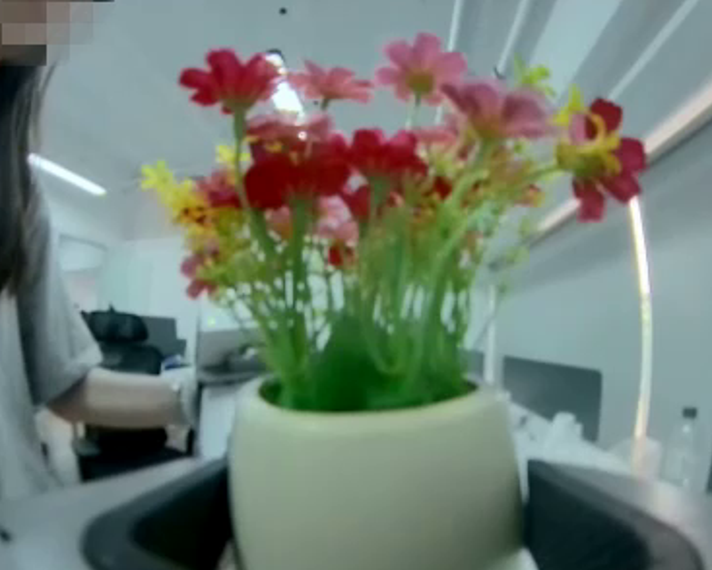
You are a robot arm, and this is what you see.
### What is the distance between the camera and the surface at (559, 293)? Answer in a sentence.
Its depth is about 58.1 inches.

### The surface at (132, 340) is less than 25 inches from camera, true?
no

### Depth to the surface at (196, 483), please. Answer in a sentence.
I'd say 2.5 inches.

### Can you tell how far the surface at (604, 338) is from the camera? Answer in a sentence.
The camera is 40.6 inches from the surface at (604, 338).

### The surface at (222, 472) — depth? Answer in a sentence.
The depth is 3.0 inches.

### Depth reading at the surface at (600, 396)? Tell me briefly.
Around 25.7 inches.

